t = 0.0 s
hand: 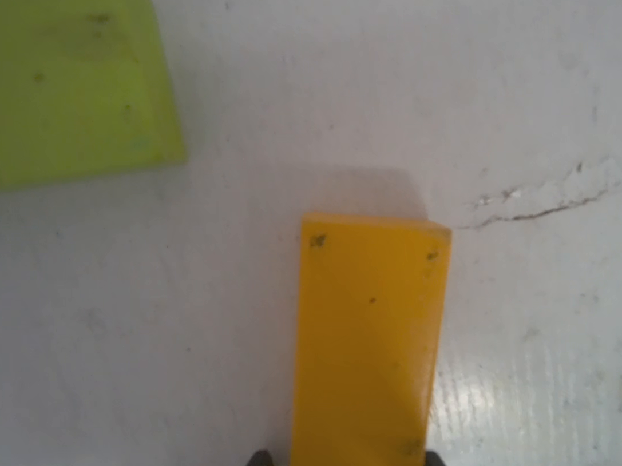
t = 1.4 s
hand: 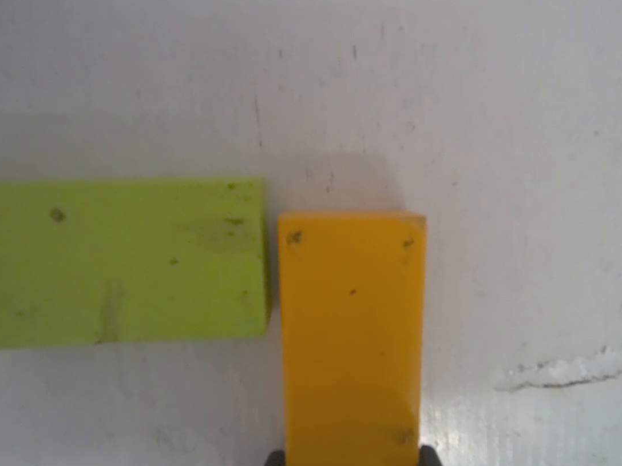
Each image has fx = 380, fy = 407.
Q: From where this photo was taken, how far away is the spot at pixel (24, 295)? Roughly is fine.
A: approx. 7 centimeters
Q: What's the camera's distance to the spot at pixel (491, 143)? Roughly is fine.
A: approx. 8 centimeters
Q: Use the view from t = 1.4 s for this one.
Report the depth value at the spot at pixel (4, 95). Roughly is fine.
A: approx. 8 centimeters
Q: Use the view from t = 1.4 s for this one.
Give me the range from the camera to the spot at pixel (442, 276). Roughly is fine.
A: approx. 9 centimeters
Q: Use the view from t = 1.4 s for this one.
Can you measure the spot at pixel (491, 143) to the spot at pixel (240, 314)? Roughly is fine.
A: approx. 6 centimeters
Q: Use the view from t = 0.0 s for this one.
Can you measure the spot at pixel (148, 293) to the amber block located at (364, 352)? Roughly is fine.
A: approx. 5 centimeters
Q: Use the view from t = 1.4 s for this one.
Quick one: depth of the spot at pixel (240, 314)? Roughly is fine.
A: approx. 7 centimeters
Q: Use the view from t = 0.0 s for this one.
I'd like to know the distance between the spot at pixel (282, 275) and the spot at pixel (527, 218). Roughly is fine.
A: approx. 6 centimeters
